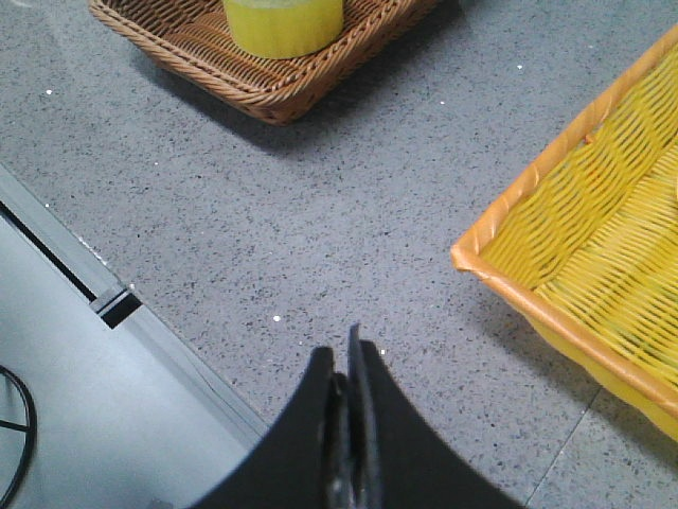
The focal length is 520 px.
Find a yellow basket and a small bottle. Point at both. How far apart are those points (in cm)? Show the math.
Yellow basket: pixel (575, 244), depth ≈ 33.6 cm
Small bottle: pixel (271, 29), depth ≈ 45.4 cm
Offset across the image ≈ 27.9 cm
Depth offset = 45.4 − 33.6 = 11.8 cm
Straight-line distance = √(offset across the image² + depth offset²) = √(27.9² + 11.8²) = 30.3 cm
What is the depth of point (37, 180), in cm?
43.2
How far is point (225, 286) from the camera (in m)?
0.361
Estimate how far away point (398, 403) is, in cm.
8.6
